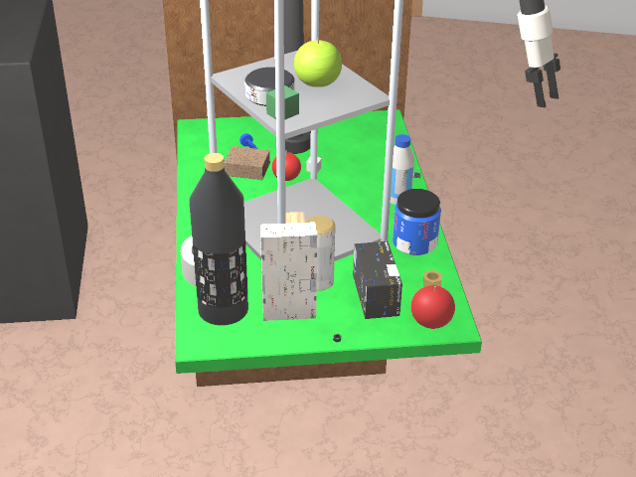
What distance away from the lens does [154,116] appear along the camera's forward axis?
13.029ft

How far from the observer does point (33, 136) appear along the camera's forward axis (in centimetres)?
259.9

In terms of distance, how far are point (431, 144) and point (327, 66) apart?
2.18 m

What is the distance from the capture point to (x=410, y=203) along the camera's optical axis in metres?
1.82

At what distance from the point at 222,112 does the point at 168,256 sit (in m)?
1.08

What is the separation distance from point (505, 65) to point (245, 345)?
3026mm

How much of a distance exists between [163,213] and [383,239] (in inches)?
66.65

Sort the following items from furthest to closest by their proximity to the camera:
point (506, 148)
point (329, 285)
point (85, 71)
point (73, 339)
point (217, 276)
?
point (85, 71) → point (506, 148) → point (73, 339) → point (329, 285) → point (217, 276)

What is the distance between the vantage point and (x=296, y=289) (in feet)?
5.48

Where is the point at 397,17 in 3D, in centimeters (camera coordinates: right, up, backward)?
(12.9, 36.0, -161.0)

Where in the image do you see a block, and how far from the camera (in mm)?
(288, 103), 1633 mm

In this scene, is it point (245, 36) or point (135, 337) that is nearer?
point (245, 36)

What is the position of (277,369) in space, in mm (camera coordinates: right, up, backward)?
(-112, -365, -2759)

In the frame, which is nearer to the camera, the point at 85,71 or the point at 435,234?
the point at 435,234

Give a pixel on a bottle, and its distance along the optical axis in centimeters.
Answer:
(401, 167), 193.8 centimeters

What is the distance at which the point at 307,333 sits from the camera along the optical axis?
5.516 ft

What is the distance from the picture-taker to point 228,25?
2.13 metres

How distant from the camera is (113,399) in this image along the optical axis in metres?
2.72

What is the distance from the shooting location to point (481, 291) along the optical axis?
3.11 m
